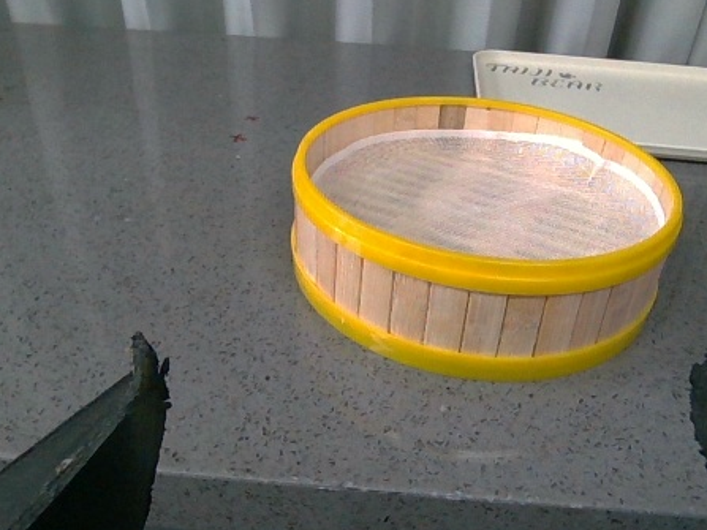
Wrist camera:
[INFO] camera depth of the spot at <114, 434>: 0.081 meters
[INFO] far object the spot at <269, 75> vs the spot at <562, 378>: the spot at <269, 75>
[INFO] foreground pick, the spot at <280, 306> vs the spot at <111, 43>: the spot at <280, 306>
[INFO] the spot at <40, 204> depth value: 0.427 meters
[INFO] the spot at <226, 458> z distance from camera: 0.260 meters
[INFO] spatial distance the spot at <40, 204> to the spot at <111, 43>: 0.416 meters
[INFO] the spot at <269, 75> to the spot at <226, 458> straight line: 0.513 meters
